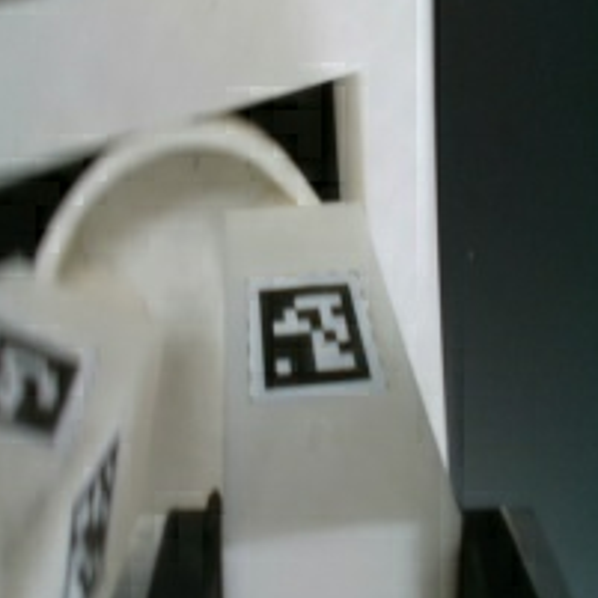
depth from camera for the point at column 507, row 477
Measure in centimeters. 19.2 centimeters, roughly.
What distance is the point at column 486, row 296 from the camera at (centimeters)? Estimated at 17.6 centimeters.
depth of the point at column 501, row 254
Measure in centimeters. It's roughly 17.4 centimeters from the lens.
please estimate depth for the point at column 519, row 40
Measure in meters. Depth: 0.160 meters.
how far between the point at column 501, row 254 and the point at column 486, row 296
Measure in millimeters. Roughly 10 millimeters.
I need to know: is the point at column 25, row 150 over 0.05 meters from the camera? Yes
